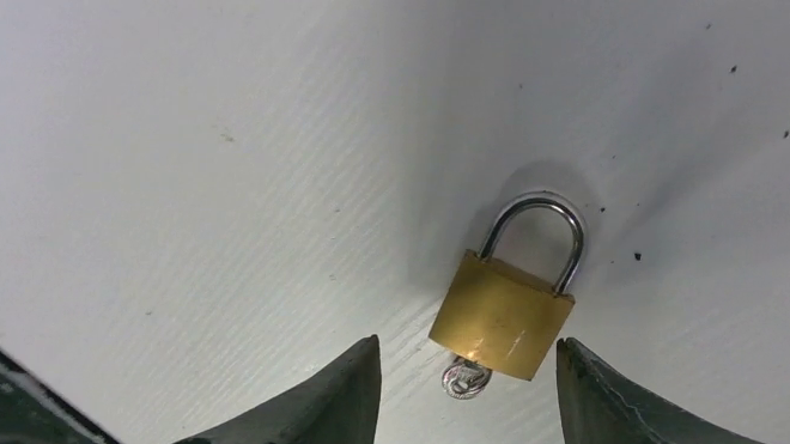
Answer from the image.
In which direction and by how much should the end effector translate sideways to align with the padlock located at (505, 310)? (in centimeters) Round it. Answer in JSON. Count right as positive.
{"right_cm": 1}
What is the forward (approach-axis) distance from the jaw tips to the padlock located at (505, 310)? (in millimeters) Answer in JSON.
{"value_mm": 12}
